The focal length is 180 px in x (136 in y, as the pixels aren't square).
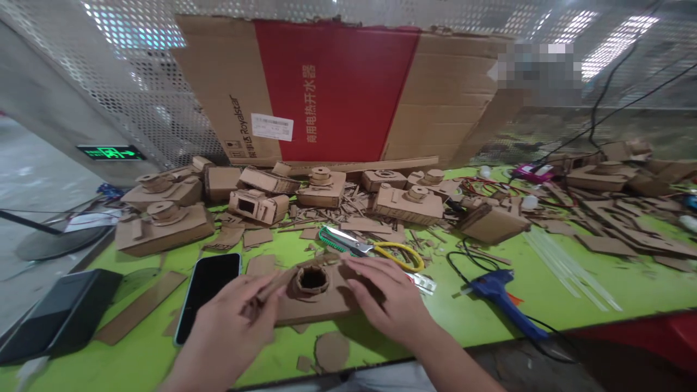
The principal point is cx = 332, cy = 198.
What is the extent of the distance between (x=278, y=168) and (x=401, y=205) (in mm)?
334

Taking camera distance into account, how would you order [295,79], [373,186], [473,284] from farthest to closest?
1. [373,186]
2. [295,79]
3. [473,284]

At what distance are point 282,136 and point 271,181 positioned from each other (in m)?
0.175

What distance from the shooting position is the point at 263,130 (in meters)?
0.450

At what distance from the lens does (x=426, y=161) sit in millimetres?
549

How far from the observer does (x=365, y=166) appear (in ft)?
1.762

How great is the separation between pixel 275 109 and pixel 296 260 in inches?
17.78

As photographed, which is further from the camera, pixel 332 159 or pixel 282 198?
pixel 332 159

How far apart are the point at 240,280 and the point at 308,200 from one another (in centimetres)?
26.8

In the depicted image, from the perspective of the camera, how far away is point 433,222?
42.2cm

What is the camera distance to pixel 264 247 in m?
0.381

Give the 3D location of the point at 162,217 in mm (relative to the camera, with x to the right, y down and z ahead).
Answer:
(-335, 49, 347)

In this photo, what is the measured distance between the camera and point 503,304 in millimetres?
296

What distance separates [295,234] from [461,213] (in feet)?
1.518

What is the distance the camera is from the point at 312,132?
1.513 ft

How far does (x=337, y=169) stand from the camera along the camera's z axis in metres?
0.543

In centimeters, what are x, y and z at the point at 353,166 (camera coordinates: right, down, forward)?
(6.7, -13.0, 53.8)

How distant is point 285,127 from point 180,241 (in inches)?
16.36

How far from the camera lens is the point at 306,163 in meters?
0.538

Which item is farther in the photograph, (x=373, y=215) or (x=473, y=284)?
(x=373, y=215)

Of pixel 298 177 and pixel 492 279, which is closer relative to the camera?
pixel 492 279

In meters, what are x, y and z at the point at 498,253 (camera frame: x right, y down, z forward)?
(0.381, 0.168, 0.404)

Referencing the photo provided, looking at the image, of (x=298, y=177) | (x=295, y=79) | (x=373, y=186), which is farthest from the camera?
(x=298, y=177)
